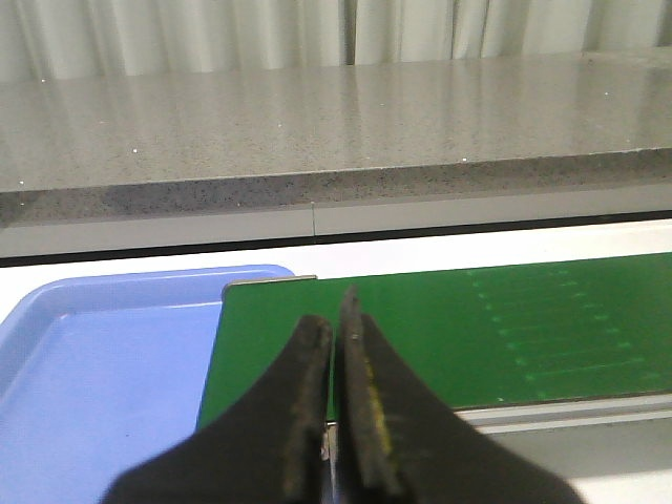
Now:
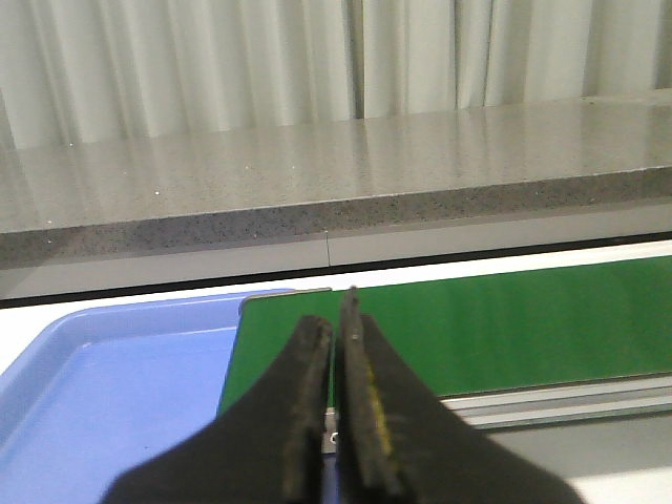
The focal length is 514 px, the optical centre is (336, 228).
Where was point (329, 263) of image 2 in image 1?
[313, 232]
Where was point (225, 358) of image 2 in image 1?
[207, 337]
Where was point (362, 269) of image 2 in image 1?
[348, 240]
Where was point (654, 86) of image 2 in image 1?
[656, 42]
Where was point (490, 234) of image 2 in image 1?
[479, 209]
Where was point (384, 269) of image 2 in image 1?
[371, 241]
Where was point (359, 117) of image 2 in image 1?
[350, 62]
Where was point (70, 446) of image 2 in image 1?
[50, 432]
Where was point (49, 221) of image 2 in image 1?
[21, 181]
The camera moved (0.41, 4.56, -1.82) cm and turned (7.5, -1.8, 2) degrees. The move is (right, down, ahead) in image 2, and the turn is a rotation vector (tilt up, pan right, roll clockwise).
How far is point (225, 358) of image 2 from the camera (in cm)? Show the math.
Match in image 1: (207, 337)
Lens distortion: small
With the camera's turn undone = (207, 337) rotated by (-7.5, 1.8, -2) degrees = (225, 413)
Parallax in y = 413 - 358 = 55 px
Pixels from centre = 413 - 228 = 185 px
Depth = (focal length * move down - pixels from centre * move ahead) / parallax = (514 * 4.56 - 185 * (-1.82)) / 55 = (2343.84 - (-336.7)) / 55 = 2680.54 / 55 = 48.7 cm
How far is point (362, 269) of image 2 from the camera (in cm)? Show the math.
Match in image 1: (348, 240)
Lens distortion: small
With the camera's turn undone = (348, 240) rotated by (-7.5, 1.8, -2) degrees = (366, 307)
Parallax in y = 307 - 269 = 38 px
Pixels from centre = 307 - 228 = 79 px
Depth = (focal length * move down - pixels from centre * move ahead) / parallax = (514 * 4.56 - 79 * (-1.82)) / 38 = (2343.84 - (-143.78)) / 38 = 2487.62 / 38 = 65.5 cm
